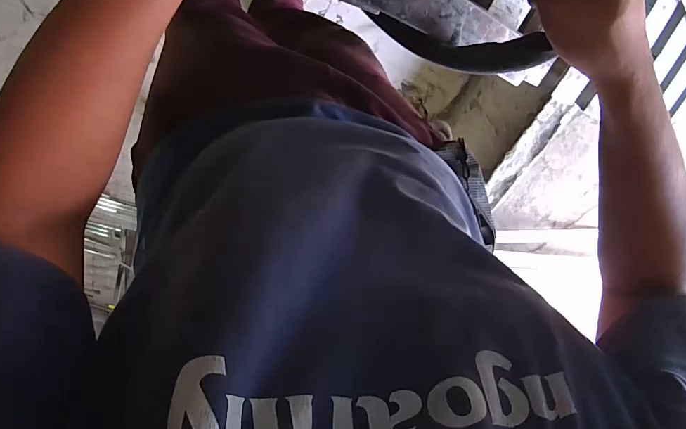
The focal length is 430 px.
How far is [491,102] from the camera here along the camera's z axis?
1392mm

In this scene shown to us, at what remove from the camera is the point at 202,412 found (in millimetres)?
162

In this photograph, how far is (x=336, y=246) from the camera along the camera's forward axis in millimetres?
275

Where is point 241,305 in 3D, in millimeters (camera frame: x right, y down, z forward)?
(-51, 47, 215)

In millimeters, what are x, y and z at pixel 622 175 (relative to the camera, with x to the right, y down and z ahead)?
(208, -20, 271)

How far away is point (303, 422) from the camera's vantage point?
18.7 cm

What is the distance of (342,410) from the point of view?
20.5 cm

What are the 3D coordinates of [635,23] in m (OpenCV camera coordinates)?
(0.181, -0.106, 0.199)

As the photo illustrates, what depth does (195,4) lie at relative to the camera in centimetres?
73.1

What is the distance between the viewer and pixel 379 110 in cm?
55.8

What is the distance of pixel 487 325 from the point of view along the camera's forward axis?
25.6cm

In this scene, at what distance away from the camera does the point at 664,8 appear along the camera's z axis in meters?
0.41
